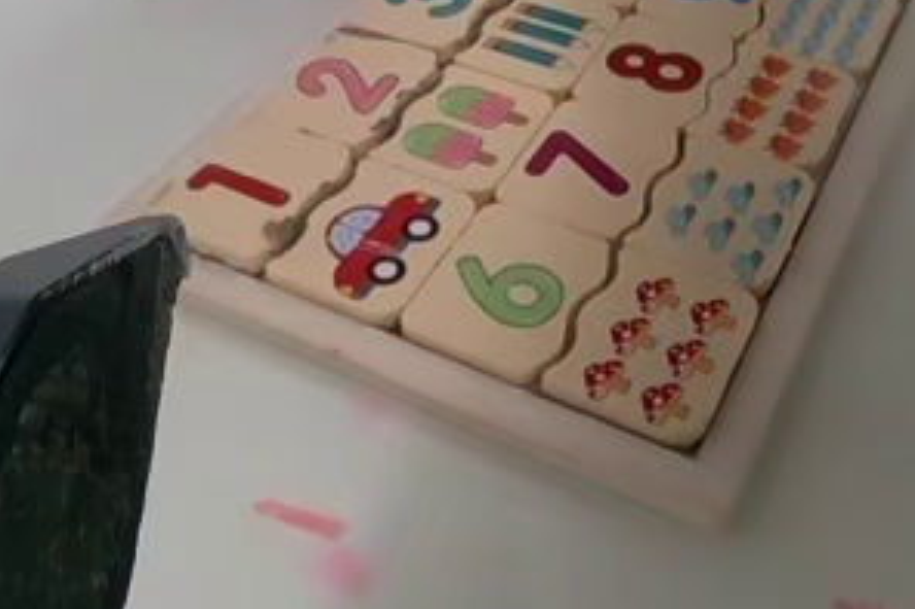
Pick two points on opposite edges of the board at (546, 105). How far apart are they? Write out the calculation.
Real size ~ 12.6 cm
Endpoints: (337, 16), (851, 237)
Size in the image = sqrt((851 - 337)**2 + (237 - 16)**2) = 559 px
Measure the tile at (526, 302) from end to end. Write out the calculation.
Real size ~ 2.6 cm
Endpoints: (450, 256), (569, 329)
Size in the image = sqrt((569 - 450)**2 + (329 - 256)**2) = 140 px
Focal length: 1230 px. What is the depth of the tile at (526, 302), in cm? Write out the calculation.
Depth = focal length * real size / size in the image = 1230 * 2.6 / 140 = 22.8 cm
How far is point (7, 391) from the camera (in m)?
0.067
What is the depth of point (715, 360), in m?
0.209
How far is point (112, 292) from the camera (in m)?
0.084
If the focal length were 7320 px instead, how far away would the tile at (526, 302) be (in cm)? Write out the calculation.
Depth = focal length * real size / size in the image = 7320 * 2.6 / 140 = 135.9 cm
